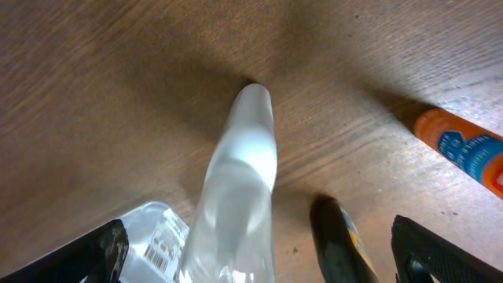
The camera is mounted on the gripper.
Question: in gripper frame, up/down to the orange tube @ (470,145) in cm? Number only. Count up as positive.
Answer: 0.7

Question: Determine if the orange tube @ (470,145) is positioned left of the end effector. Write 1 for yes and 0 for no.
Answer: 0

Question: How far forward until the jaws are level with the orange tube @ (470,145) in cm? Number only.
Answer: 6.3

